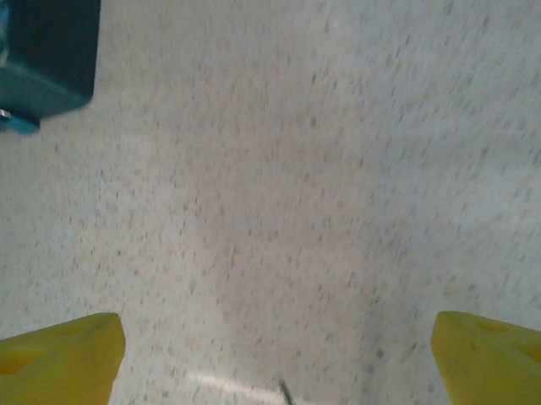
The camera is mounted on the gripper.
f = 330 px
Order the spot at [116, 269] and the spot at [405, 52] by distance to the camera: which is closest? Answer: the spot at [405, 52]
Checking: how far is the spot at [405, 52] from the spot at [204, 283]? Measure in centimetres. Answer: approx. 19.8 centimetres
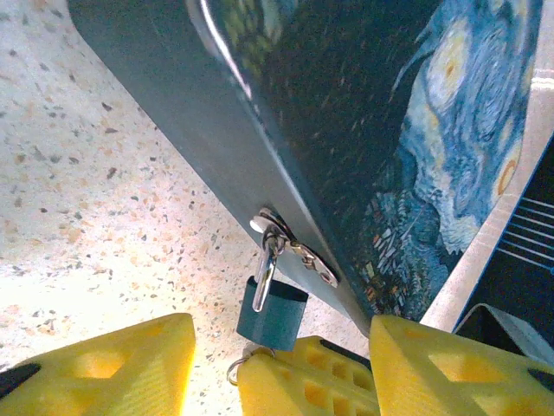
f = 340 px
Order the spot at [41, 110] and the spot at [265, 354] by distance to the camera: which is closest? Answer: the spot at [41, 110]
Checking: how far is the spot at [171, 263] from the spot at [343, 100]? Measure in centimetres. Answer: approx. 10.7 centimetres
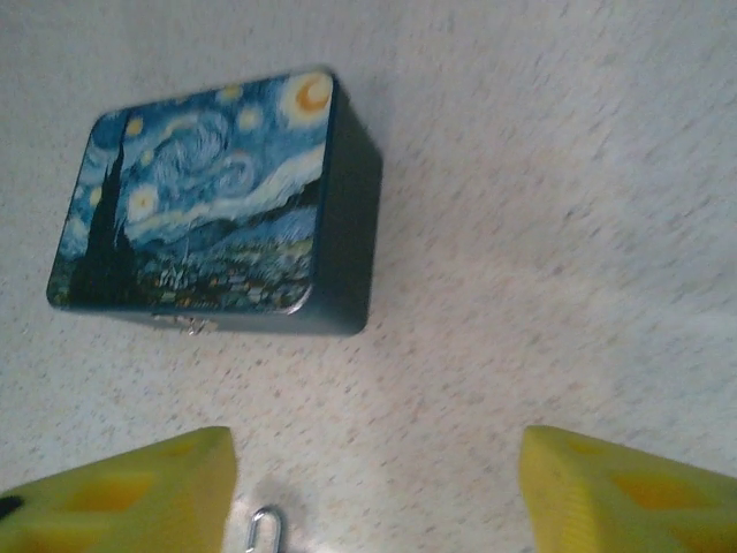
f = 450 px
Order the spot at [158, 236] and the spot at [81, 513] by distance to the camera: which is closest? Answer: the spot at [81, 513]
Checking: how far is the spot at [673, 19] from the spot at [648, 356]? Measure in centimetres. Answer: approx. 18.9 centimetres
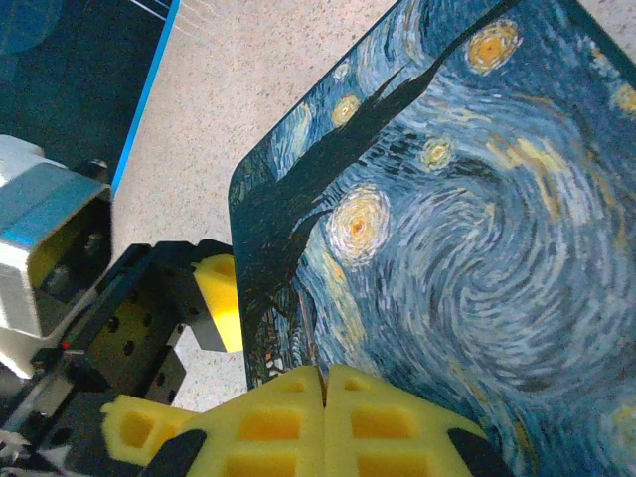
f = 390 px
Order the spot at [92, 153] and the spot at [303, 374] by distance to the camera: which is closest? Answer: the spot at [303, 374]
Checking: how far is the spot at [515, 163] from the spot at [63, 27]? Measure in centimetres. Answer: approx. 67.5 centimetres
